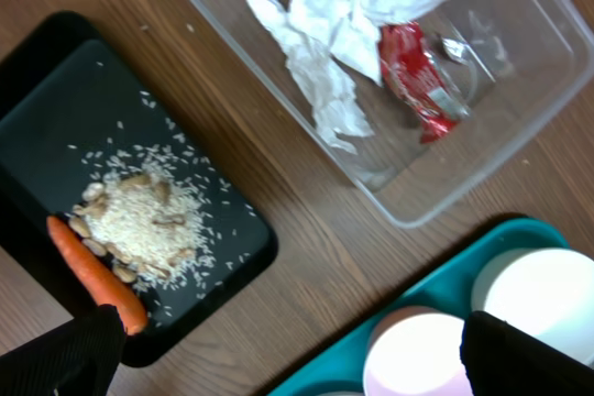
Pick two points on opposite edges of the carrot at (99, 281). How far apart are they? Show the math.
Real size: about 12.4 cm
Edge pixels: (48, 230), (144, 327)
Size in pixels = sqrt((144 - 48)^2 + (327 - 230)^2) = 136 px
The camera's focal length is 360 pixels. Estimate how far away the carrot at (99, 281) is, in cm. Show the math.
Depth = focal length * real size / size in pixels = 360 * 12.4 / 136 = 32.8 cm
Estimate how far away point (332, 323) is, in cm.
36.1
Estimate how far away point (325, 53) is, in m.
0.289
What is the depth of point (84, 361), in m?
0.079
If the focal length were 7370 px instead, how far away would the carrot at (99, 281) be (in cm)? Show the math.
Depth = focal length * real size / size in pixels = 7370 * 12.4 / 136 = 672.0 cm
